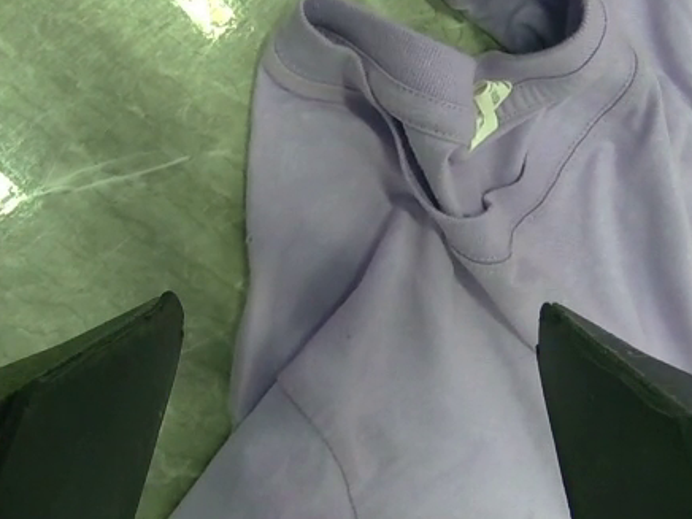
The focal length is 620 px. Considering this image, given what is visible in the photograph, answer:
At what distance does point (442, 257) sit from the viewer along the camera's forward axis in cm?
24.8

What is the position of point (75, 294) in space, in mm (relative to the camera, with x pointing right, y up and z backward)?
(-88, -11, -207)

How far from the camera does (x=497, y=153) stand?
24.1 centimetres

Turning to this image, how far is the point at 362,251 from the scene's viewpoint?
0.235 meters

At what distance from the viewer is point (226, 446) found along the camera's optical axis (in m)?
0.240

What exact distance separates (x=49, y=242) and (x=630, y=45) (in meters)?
0.231

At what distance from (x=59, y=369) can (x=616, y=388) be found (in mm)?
88

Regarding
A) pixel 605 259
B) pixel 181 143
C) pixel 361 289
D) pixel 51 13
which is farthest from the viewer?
pixel 605 259

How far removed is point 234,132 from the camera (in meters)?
0.207

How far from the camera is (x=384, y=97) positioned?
0.674 ft

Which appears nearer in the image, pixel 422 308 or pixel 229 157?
pixel 229 157

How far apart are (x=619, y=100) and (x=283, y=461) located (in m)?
0.202

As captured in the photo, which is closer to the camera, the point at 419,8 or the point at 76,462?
the point at 76,462

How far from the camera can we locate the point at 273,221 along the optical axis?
22.0 cm

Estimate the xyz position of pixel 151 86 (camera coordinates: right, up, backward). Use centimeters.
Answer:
(-6.0, 5.4, -19.5)

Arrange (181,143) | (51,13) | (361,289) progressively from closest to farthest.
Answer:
(51,13)
(181,143)
(361,289)

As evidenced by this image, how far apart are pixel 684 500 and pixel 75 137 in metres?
0.184

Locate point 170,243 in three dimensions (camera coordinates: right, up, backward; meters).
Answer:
(-0.058, 0.005, -0.212)

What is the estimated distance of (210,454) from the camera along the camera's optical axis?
9.45 inches

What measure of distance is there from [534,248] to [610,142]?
5.6cm

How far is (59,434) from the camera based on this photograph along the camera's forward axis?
98mm

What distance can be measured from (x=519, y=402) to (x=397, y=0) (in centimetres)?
18.3
